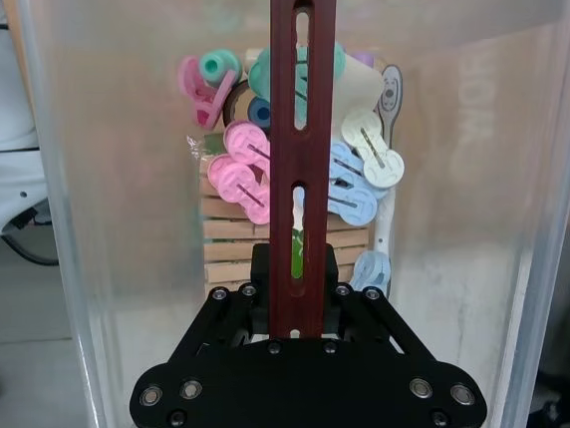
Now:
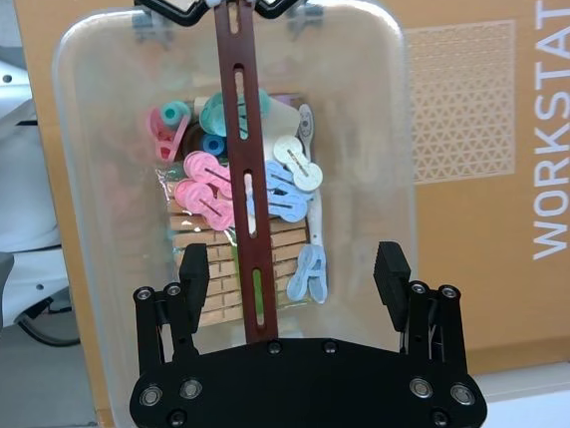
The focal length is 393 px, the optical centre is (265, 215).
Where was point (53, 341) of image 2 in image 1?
[40, 260]
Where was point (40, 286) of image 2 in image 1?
[23, 194]
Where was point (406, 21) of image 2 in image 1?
out of view
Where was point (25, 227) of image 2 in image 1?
[3, 128]
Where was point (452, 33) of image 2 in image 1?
out of view
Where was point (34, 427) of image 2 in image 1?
[29, 340]
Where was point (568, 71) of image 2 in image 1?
out of view
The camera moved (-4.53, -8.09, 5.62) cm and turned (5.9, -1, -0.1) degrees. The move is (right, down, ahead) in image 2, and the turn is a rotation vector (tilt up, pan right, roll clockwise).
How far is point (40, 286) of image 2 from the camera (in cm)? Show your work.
In image 1: (23, 194)
Lens distortion: small
Corrected for the turn = (23, 194) rotated by (-5.9, 1, 0.1) degrees = (32, 234)
Shift in y = 234 - 286 = -52 px
Pixels from centre = 234 - 215 = 19 px
Depth = (focal length · move down - pixels from centre · move ahead) / shift = (393 · (-8.09) - 19 · 5.62) / (-52) = (-3179.37 - 106.78) / (-52) = -3286.15 / (-52) = 63.2 cm
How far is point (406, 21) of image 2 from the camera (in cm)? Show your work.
In image 1: out of view, so can't triangulate
Estimated depth ≈ 36.9 cm
